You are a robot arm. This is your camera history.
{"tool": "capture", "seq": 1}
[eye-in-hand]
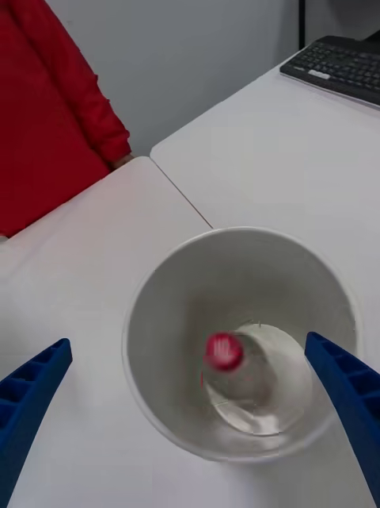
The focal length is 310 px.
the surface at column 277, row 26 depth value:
156 centimeters
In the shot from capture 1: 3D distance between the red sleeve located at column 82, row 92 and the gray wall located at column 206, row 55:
97 centimeters
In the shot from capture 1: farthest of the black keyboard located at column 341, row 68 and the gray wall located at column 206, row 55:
the gray wall
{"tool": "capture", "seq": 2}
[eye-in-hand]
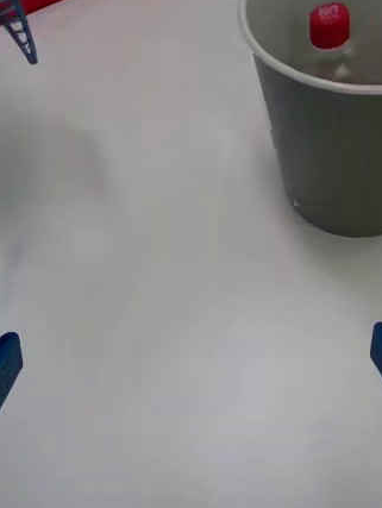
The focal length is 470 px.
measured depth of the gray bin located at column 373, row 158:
35 centimeters
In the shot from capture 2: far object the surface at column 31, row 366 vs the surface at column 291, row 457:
the surface at column 31, row 366
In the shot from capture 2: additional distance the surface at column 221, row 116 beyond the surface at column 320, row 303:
15 centimeters
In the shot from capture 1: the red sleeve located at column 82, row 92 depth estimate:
76 centimeters
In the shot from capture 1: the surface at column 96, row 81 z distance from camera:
79 centimeters
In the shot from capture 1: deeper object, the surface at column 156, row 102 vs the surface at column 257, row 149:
the surface at column 156, row 102
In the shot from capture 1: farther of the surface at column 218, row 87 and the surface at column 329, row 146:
the surface at column 218, row 87
